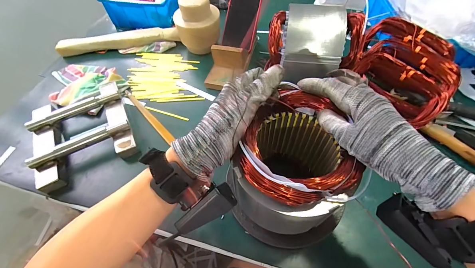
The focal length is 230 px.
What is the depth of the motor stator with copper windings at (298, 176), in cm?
31.6
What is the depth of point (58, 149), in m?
0.44
